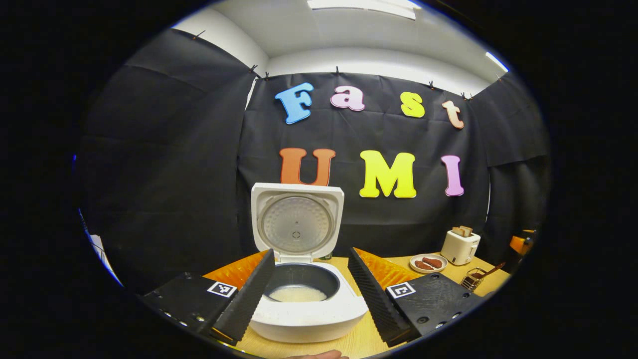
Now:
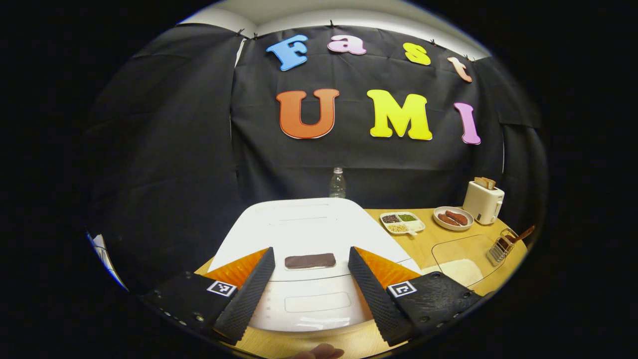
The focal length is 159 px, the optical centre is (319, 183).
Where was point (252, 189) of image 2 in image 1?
[250, 233]
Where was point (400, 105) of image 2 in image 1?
[389, 166]
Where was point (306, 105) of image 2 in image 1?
[305, 164]
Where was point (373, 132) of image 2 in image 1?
[362, 193]
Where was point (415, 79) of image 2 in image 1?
[407, 135]
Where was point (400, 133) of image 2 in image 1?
[387, 193]
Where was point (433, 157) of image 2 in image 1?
[415, 212]
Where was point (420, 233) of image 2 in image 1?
hidden
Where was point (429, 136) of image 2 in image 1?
[413, 194]
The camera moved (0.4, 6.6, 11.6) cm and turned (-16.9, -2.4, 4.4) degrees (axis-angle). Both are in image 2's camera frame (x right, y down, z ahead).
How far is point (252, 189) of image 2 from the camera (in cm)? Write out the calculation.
Match in image 1: (250, 233)
Lens distortion: too large to triangulate
Depth by eye ≈ 83.3 cm
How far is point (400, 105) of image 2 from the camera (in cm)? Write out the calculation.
Match in image 1: (389, 166)
Lens distortion: too large to triangulate
Depth by eye ≈ 62.0 cm
